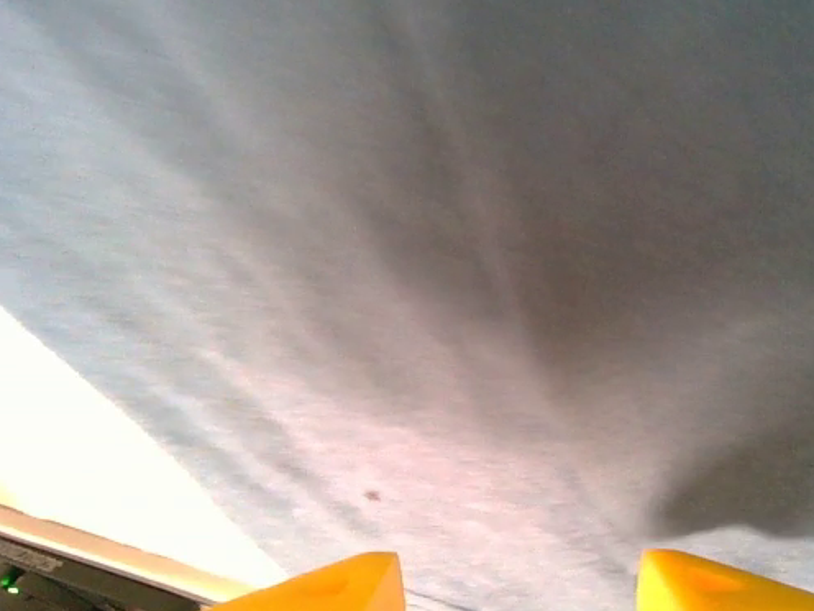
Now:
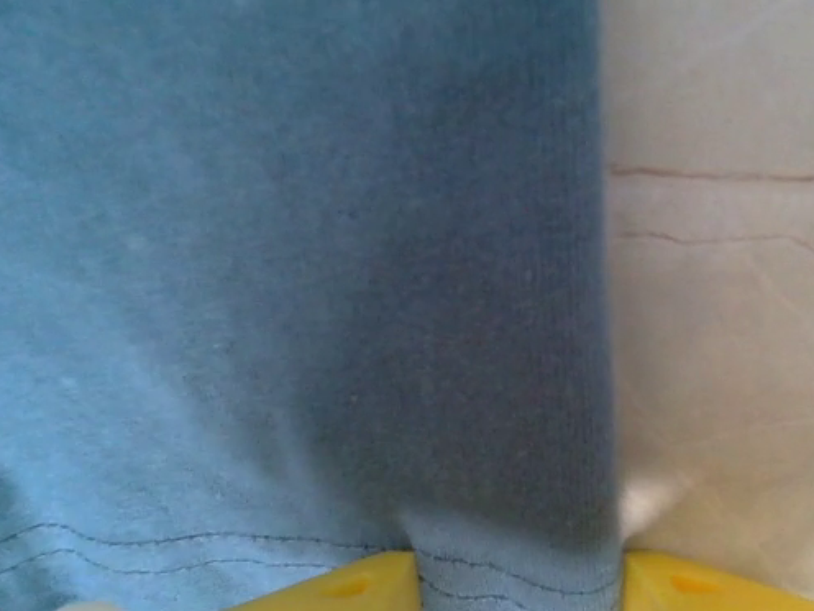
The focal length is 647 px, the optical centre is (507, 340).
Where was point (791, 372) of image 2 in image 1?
out of view
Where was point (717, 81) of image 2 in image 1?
out of view
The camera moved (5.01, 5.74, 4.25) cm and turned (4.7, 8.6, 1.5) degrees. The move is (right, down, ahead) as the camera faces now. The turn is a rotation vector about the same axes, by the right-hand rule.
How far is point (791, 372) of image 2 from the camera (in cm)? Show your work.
In image 1: out of view, so can't triangulate
Depth by eye ≈ 6.5 cm
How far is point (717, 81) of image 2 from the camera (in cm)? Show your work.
In image 1: out of view, so can't triangulate
Depth by eye ≈ 4.8 cm
